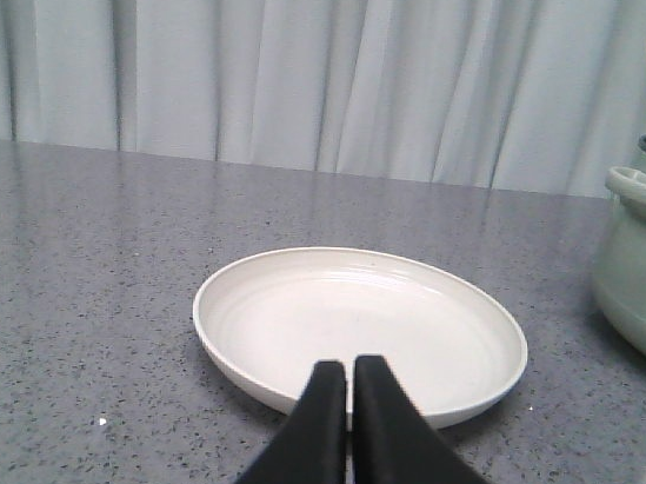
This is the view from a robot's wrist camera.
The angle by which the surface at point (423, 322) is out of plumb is 83 deg.
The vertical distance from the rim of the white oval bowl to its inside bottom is 2 cm.
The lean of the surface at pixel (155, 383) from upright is 90 deg.
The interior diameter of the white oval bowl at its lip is 19 cm.
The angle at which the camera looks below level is 21 deg.
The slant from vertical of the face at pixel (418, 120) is 3 deg.
